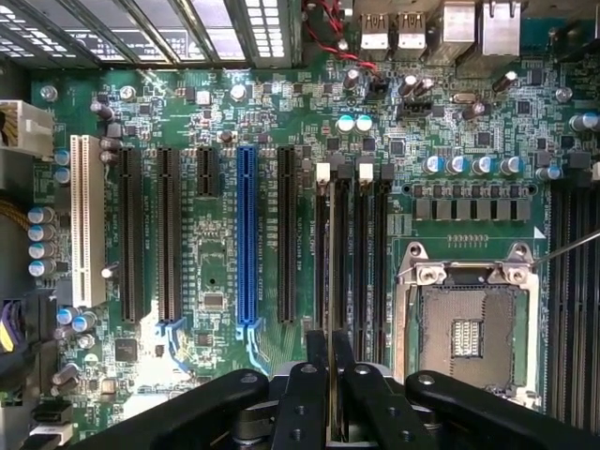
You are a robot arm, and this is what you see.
Tell me the distance between the open processor socket seen at (466,334) and pixel (572,21). (in millimetres) No need to be exact. Return JSON. -> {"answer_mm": 165}
Find the distance between the motherboard seen at (217,282) and the camera. (in millimetres) No need to be exact. Return JSON. -> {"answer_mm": 197}
The open processor socket seen at (466,334): more than 260mm from the lens or not? Return JSON. -> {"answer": false}
